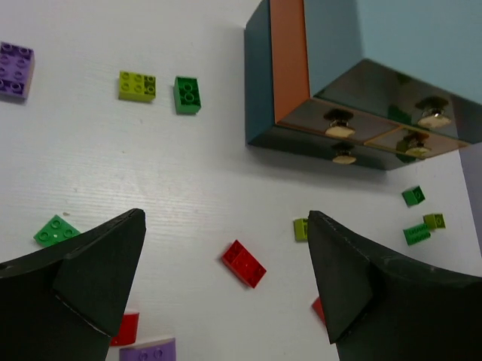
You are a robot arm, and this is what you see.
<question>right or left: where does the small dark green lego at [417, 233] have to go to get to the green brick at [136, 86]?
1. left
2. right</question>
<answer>1</answer>
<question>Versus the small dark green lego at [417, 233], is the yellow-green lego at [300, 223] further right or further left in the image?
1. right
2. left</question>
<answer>2</answer>
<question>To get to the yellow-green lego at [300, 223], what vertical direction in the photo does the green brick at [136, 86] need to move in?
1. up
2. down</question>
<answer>2</answer>
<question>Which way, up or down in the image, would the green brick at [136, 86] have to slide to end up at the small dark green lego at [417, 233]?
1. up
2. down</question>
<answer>2</answer>
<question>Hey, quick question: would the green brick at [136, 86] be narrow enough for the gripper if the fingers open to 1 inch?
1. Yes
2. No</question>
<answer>2</answer>
